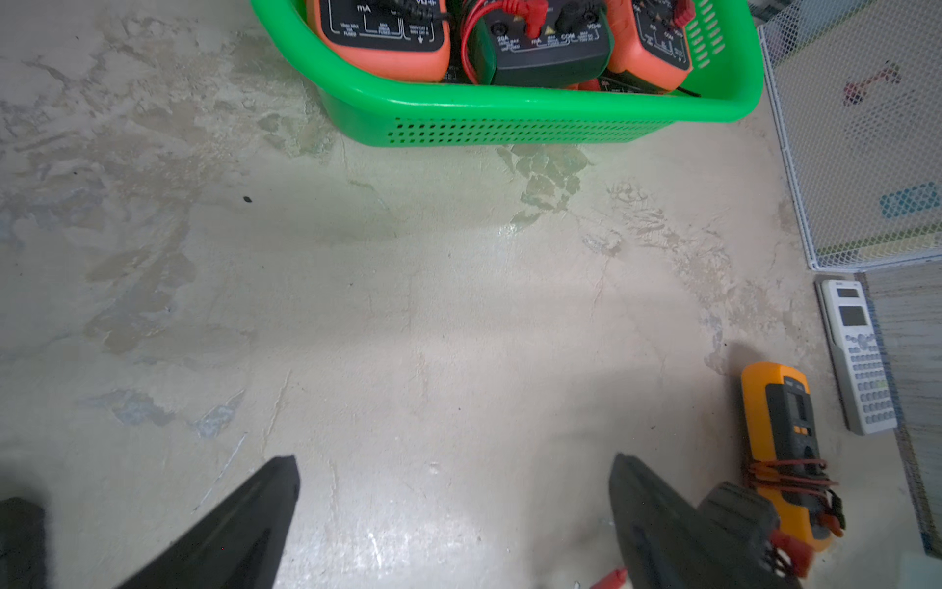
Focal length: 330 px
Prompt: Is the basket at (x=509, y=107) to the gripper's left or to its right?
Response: Right

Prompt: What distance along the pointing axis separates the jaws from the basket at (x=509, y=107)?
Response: 5.1 inches

